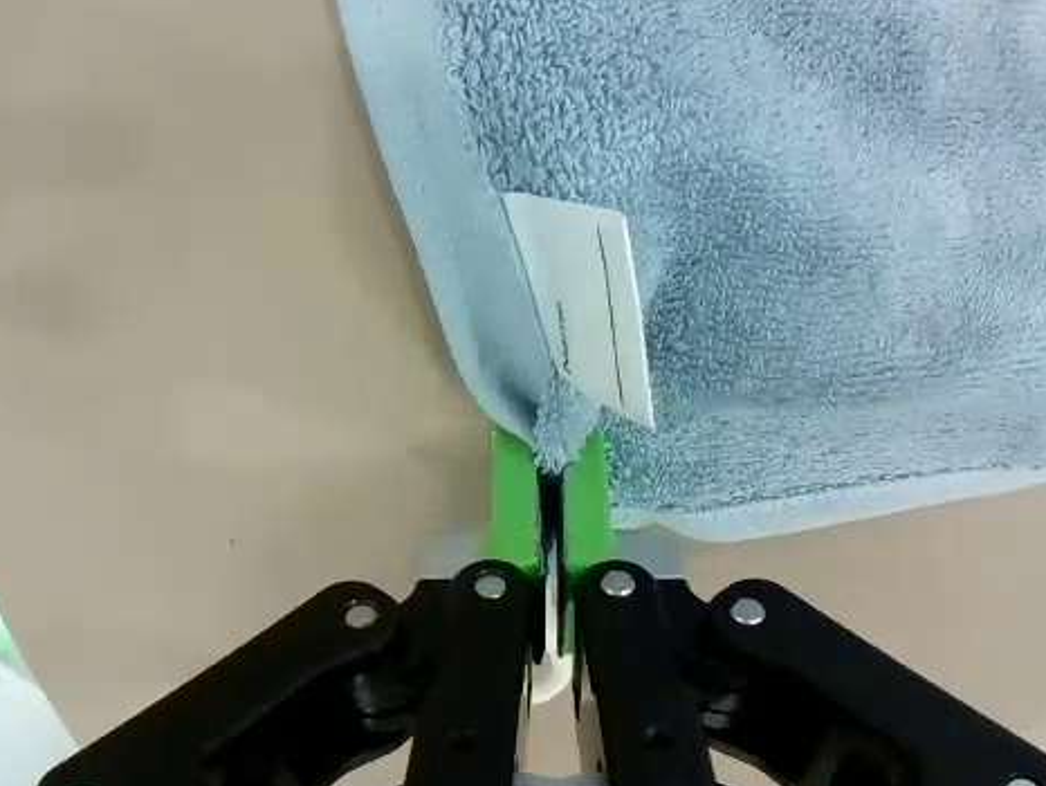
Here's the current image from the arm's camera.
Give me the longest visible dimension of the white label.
3.9 cm
